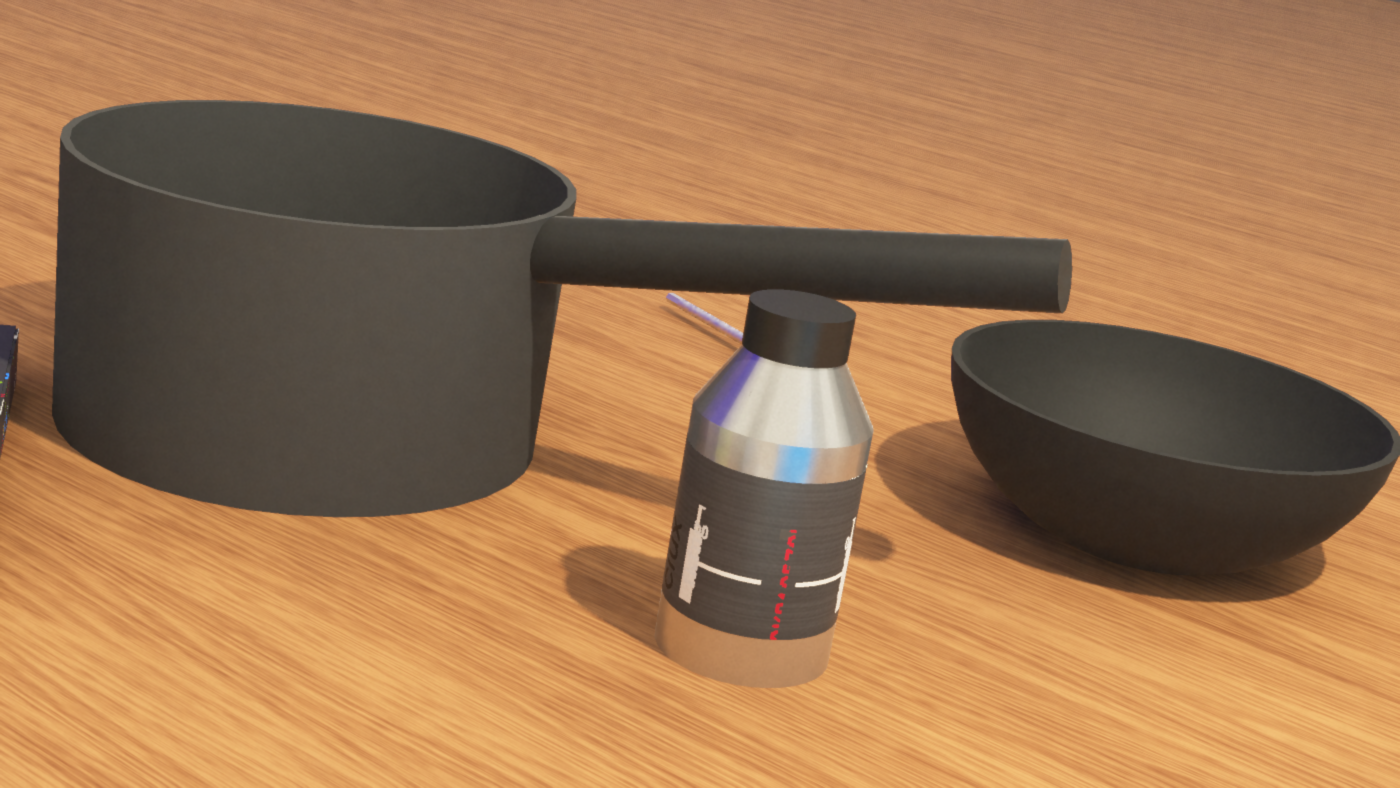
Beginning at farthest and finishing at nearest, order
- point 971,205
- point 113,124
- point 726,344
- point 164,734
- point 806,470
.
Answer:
point 971,205
point 726,344
point 113,124
point 806,470
point 164,734

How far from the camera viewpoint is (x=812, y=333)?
0.542 metres

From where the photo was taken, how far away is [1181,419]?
30.71 inches

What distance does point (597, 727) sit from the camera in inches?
20.73

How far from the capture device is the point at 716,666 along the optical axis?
56.3cm

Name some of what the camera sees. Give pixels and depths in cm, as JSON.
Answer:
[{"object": "pot", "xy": [385, 317], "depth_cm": 61.1}]

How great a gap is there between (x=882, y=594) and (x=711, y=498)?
0.360 feet

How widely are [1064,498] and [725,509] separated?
0.533 ft

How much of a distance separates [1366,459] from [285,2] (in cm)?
107.0

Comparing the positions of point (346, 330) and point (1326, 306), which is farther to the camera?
point (1326, 306)

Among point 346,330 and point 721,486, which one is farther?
point 346,330

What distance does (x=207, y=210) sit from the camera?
595 millimetres

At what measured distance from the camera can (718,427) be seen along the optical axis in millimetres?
547

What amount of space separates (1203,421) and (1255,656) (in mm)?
157

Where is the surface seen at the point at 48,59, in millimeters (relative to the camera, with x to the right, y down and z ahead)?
(-396, -203, 1222)

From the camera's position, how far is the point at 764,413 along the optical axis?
543 millimetres

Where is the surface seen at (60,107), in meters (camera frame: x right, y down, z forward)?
(-0.352, -0.158, 1.105)

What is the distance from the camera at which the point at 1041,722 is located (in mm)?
571
